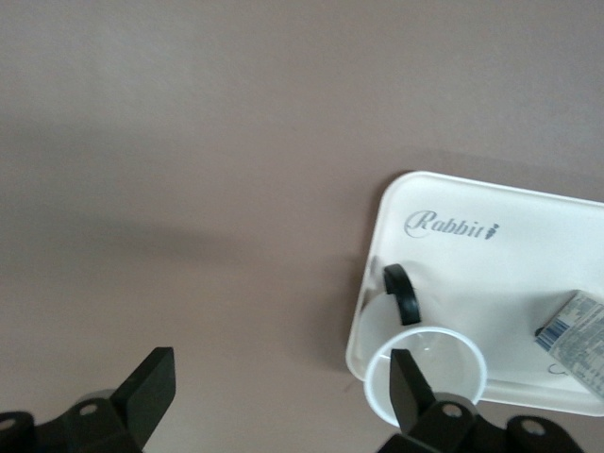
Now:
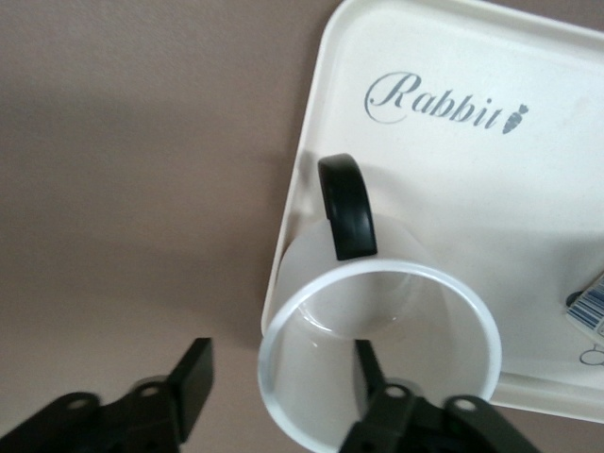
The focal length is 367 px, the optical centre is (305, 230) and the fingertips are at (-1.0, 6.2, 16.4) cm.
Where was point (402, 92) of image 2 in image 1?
[426, 221]
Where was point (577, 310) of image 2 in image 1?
[540, 340]
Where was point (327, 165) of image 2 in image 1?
[391, 273]
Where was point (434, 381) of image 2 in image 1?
[452, 386]
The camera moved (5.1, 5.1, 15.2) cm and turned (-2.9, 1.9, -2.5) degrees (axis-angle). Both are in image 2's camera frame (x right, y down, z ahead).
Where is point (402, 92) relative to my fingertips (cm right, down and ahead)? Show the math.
In image 1: (426, 221)
Lens distortion: small
Without the rotation = (426, 221) rotated by (2.9, -1.9, 2.5) degrees = (414, 208)
Parallax in y = 208 - 92 = 116 px
Pixels from centre = 208 - 230 = -22 px
Depth = (focal length * move down - pixels from centre * move ahead) / parallax = (367 * 5.1 - (-22) * 15.2) / 116 = (1871.7 - (-334.4)) / 116 = 2206.1 / 116 = 19.0 cm
Right of the camera = (x - centre x) * depth / focal length = (402 - 305) * 19.0 / 367 = 5.0 cm
Down from the camera = (y - centre y) * depth / focal length = (92 - 230) * 19.0 / 367 = -7.1 cm
From the fingertips = (right, down, depth) - fingertips = (5.0, -7.1, 19.0) - (-1.0, 6.2, 16.4) = (6.0, -13.3, 2.6) cm
If I closed now, would that point be between the fingertips? no
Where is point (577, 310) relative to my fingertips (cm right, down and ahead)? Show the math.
In image 1: (540, 340)
Lens distortion: small
Without the rotation = (540, 340) rotated by (2.9, -1.9, 2.5) degrees = (516, 328)
Parallax in x = 516 - 577 = -61 px
Pixels from centre = 516 - 305 = 211 px
Depth = (focal length * move right - pixels from centre * move ahead) / parallax = (367 * 5.1 - 211 * 15.2) / (-61) = (1871.7 - 3207.2) / (-61) = -1335.5 / (-61) = 21.9 cm
Right of the camera ≈ 16.4 cm
Down from the camera ≈ 4.9 cm
From the fingertips = (right, down, depth) - fingertips = (16.4, 4.9, 21.9) - (-1.0, 6.2, 16.4) = (17.4, -1.3, 5.5) cm
If I closed now, would that point be between the fingertips? no
